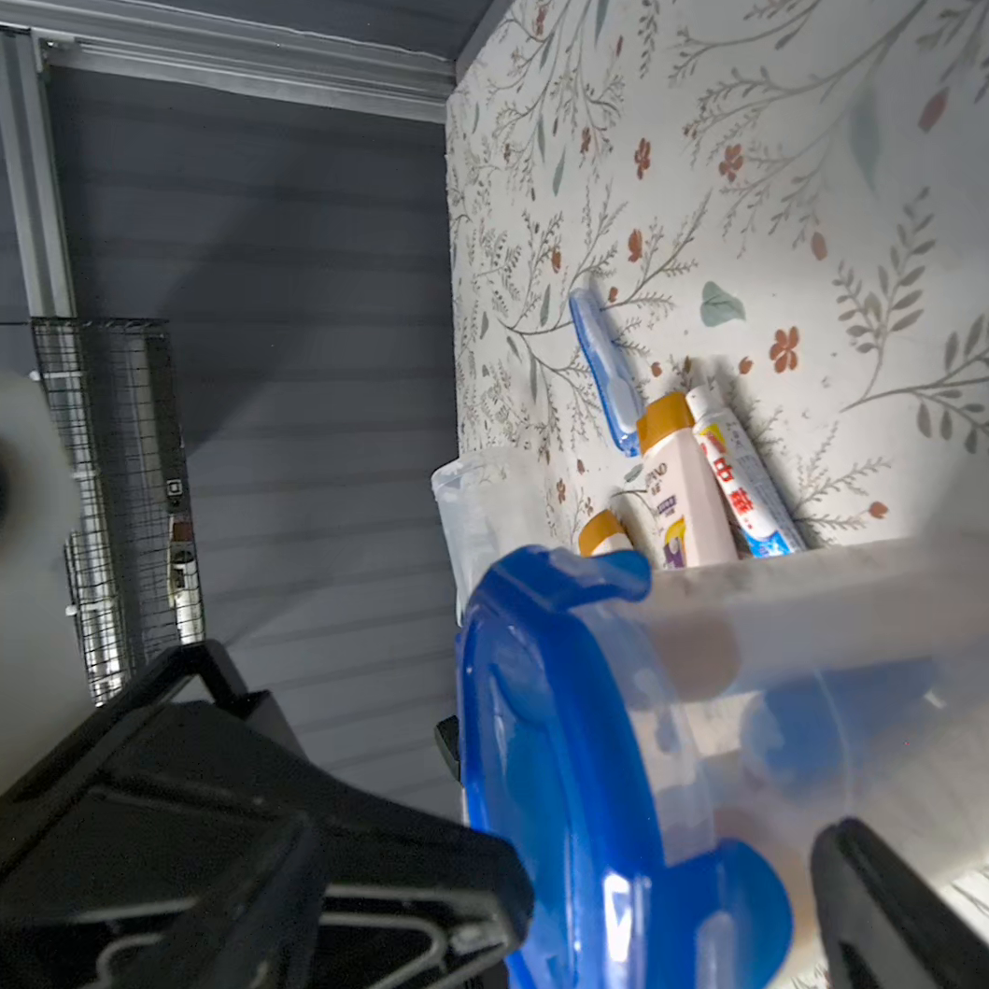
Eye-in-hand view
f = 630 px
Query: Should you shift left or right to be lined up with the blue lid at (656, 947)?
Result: right
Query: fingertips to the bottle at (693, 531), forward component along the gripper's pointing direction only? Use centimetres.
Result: 17.4
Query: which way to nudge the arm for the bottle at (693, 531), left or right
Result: right
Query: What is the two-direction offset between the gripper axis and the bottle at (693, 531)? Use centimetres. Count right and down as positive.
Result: 4.9, 4.6
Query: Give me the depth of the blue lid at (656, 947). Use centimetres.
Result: 8.7
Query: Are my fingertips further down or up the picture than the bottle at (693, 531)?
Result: down
